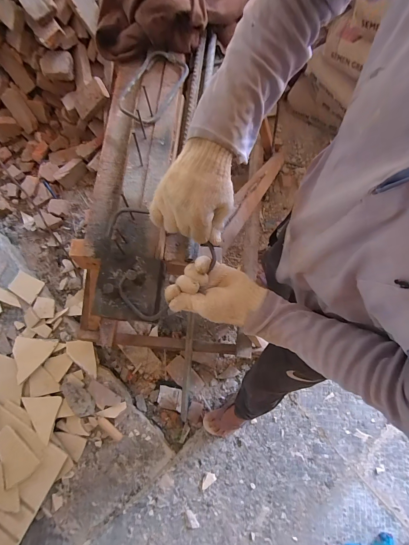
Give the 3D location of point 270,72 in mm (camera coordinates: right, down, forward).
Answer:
(77, -229, 321)

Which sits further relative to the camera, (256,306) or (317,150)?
(317,150)

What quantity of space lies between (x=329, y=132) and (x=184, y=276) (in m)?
1.417

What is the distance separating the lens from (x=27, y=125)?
156.6 cm

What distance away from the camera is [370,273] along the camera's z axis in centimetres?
23.7

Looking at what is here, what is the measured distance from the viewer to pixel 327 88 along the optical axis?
1180 mm

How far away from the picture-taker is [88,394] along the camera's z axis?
42.61 inches

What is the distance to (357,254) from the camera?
9.86 inches

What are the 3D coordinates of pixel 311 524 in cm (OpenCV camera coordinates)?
(41.1, 96.8, 94.5)

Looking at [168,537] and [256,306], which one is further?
[168,537]

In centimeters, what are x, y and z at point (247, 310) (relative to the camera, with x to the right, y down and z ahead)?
(6.1, 5.4, 36.2)

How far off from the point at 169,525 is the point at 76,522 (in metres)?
0.366

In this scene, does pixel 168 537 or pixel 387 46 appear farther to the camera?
pixel 168 537

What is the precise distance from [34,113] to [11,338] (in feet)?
3.943

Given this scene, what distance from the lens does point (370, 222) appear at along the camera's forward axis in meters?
0.221

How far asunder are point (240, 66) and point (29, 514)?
58.62 inches

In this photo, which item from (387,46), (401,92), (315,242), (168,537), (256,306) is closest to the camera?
(401,92)

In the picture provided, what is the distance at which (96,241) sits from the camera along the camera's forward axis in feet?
1.566

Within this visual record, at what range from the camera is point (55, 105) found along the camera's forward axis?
1.522m

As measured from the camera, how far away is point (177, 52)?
0.545 meters

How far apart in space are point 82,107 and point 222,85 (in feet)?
4.011

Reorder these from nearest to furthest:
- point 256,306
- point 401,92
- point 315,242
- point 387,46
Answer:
1. point 401,92
2. point 387,46
3. point 315,242
4. point 256,306

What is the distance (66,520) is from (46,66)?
191.9 centimetres
